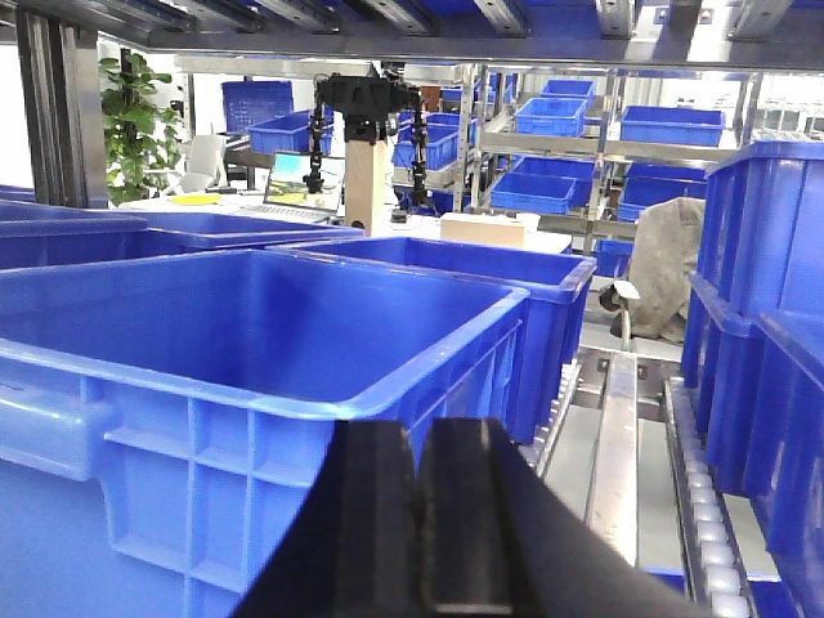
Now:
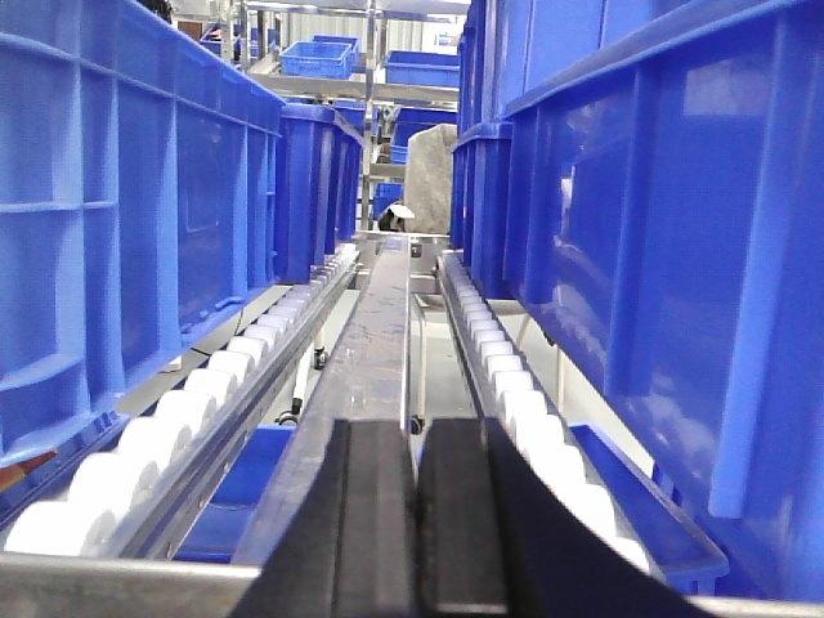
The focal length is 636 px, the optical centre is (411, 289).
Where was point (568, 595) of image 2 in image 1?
on the gripper
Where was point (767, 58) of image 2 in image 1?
out of view
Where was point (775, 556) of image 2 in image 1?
out of view
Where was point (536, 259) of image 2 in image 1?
[783, 511]
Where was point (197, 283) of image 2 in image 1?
hidden
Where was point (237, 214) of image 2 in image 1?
hidden
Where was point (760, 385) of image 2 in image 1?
out of view
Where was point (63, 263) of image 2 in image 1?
hidden
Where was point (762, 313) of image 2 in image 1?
out of view
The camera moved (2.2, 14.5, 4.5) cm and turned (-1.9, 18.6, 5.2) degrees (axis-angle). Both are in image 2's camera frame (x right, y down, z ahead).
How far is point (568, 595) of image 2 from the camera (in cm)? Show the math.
Same point in image 1: it moves with the camera, so can't triangulate
Depth by eye ≈ 6.3 cm
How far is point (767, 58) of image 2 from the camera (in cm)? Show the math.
Same point in image 1: out of view, so can't triangulate
Depth by eye ≈ 17.5 cm
